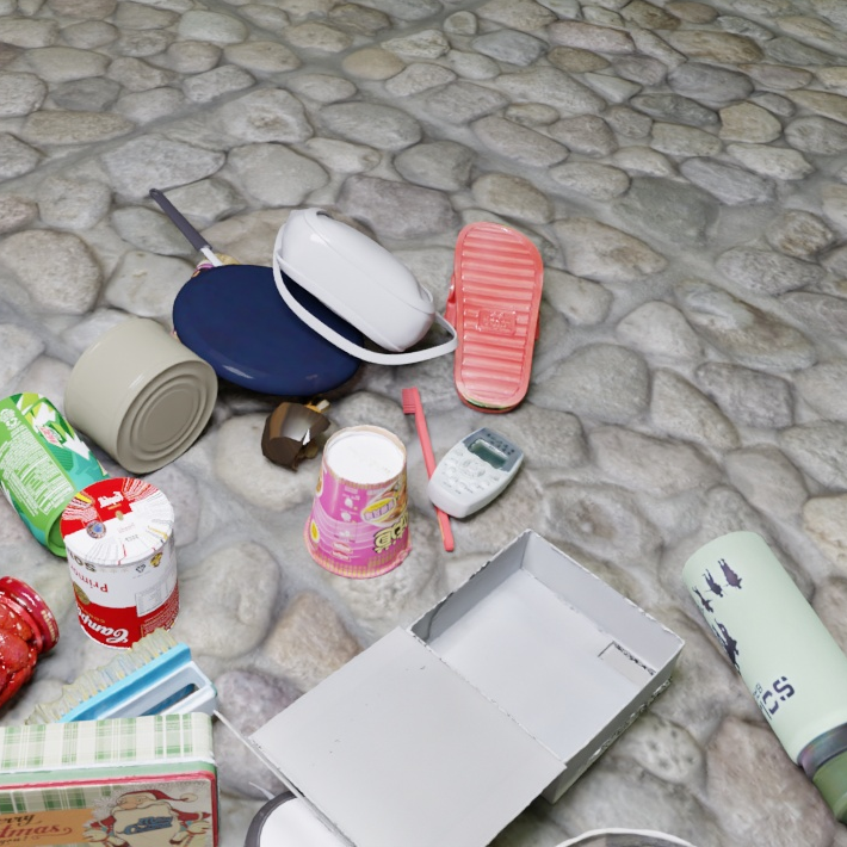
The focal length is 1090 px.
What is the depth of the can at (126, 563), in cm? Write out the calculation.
Endpoints: (119, 478), (119, 648)
Real span ≈ 13.8 cm
Apparent span = 648 − 478 = 170 px
Distance from the camera = focal length × real span / apparent span = 1090 × 13.8 / 170 = 88.5 cm
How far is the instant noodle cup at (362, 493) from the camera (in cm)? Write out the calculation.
Endpoints: (357, 425), (356, 579)
Real span ≈ 13.4 cm
Apparent span = √((357 − 356)² + (579 − 425)²) = 154 px
Distance from the camera = focal length × real span / apparent span = 1090 × 13.4 / 154 = 94.8 cm
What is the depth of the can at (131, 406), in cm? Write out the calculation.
Endpoints: (85, 350), (193, 444)
Real span ≈ 13.4 cm
Apparent span = √((193 − 85)² + (444 − 350)²) = 143 px
Distance from the camera = focal length × real span / apparent span = 1090 × 13.4 / 143 = 102.1 cm
